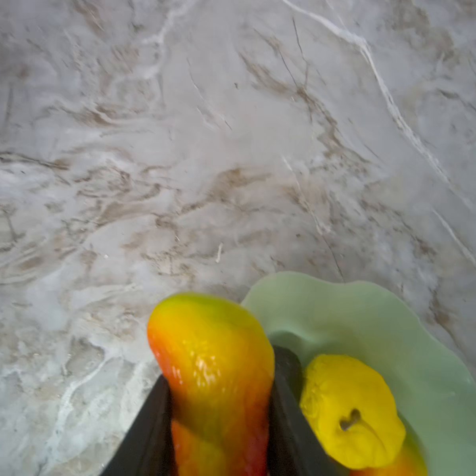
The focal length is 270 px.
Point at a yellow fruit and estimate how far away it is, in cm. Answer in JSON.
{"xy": [346, 400], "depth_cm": 17.8}
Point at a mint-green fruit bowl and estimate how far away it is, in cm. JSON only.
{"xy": [317, 316], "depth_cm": 20.8}
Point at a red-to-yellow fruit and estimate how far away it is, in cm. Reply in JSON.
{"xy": [208, 341], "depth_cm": 8.2}
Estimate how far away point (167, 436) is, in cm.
8.2
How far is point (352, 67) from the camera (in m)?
0.307
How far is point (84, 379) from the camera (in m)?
0.236
